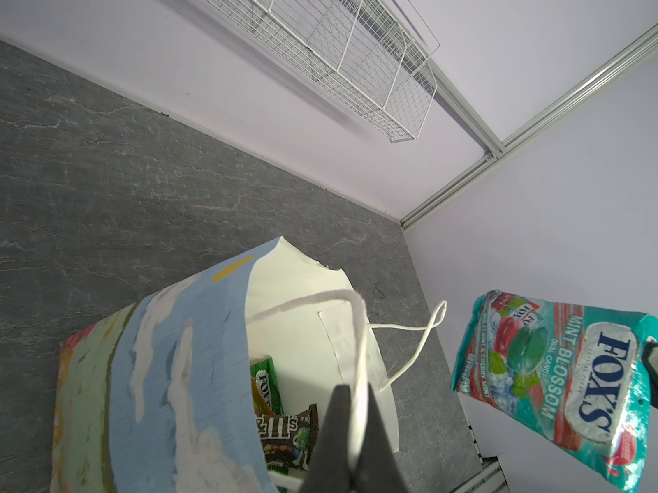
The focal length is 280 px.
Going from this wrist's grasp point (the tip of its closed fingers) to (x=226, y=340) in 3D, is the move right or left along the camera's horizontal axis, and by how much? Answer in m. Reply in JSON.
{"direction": "left", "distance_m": 0.054}

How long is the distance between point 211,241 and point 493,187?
0.81 meters

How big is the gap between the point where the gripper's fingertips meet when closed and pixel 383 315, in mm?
629

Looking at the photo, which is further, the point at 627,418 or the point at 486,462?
the point at 486,462

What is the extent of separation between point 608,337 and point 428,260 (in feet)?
2.44

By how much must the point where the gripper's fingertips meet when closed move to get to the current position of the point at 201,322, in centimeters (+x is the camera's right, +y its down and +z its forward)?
(-7.1, -1.2, 5.2)

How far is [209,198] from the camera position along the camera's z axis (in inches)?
21.07

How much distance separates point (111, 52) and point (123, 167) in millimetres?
215

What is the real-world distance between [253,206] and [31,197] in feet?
1.02

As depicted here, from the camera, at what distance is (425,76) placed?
1.908 feet

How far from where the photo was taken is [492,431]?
2.325 feet

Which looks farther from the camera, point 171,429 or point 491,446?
point 491,446

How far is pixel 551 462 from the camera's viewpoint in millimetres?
613

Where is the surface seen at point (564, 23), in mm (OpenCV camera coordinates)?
(503, -447, 557)

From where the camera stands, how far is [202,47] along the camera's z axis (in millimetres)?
518

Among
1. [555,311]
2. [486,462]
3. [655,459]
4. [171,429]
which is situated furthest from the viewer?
[486,462]

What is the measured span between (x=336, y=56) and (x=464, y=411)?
0.89m

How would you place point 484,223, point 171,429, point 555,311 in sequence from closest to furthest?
point 171,429, point 555,311, point 484,223

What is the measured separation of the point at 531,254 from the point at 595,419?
2.100 ft

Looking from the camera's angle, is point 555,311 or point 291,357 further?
point 291,357

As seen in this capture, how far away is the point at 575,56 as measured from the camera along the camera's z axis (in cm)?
62.1

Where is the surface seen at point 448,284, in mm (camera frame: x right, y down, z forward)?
(386, 115, 867)

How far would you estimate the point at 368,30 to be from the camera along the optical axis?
521 millimetres

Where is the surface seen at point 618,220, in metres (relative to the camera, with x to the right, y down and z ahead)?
(0.675, -0.056, 0.603)

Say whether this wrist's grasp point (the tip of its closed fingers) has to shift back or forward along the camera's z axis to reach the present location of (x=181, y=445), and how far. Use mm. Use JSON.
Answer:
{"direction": "forward", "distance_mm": 38}

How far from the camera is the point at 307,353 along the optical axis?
31.0cm

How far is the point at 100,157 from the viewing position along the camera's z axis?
1.459 feet
